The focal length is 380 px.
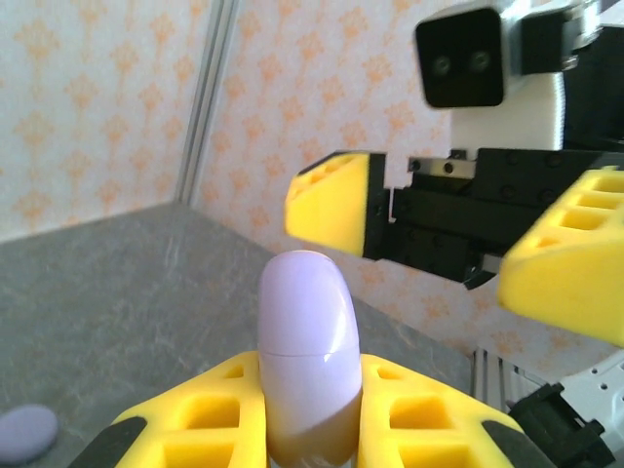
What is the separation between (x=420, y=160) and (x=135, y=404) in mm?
383

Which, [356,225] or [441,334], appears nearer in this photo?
[356,225]

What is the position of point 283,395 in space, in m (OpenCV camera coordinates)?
(-0.004, 0.028, 0.068)

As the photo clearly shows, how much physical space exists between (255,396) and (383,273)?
0.732 meters

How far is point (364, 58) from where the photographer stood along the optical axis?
0.699 metres

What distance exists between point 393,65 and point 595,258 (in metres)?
0.667

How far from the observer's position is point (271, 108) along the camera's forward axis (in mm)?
796

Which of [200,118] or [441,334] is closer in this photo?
[441,334]

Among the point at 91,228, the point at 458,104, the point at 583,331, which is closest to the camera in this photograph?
the point at 583,331

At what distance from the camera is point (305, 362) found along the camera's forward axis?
6.7 centimetres

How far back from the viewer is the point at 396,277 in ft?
2.530

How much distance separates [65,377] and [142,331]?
10.7 centimetres

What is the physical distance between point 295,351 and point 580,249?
0.078 metres

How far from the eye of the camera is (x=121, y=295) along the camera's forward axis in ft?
1.792

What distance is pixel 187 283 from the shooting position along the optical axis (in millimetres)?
623

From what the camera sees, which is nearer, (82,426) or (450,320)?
(82,426)

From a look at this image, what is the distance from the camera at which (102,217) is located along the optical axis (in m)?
0.716

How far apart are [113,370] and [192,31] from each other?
63.2 cm

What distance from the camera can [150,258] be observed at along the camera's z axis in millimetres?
648

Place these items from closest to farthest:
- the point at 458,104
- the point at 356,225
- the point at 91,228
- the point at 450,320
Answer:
the point at 458,104
the point at 356,225
the point at 91,228
the point at 450,320

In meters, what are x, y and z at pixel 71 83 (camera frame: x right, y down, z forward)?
(-0.362, -0.233, 0.584)

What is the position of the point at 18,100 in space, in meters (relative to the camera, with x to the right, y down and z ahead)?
(-0.404, -0.187, 0.531)

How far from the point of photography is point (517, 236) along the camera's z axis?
0.174 m
